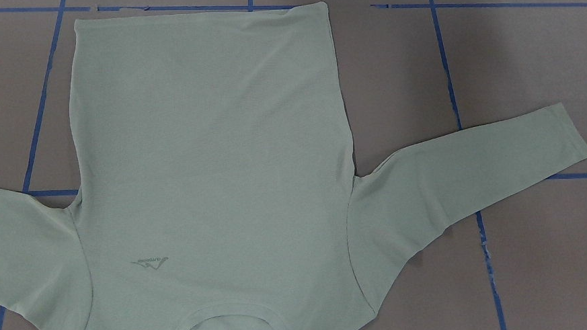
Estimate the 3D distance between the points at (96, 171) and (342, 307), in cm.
48.1
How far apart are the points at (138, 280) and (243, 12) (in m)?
0.565
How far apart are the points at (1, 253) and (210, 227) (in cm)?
34.2
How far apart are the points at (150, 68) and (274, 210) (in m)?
0.377
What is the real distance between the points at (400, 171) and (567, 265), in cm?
31.9
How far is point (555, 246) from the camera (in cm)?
81.1
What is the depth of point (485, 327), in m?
0.748
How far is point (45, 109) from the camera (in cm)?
87.9
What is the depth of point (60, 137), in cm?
85.3
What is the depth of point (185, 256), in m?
0.775
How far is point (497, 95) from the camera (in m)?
0.932
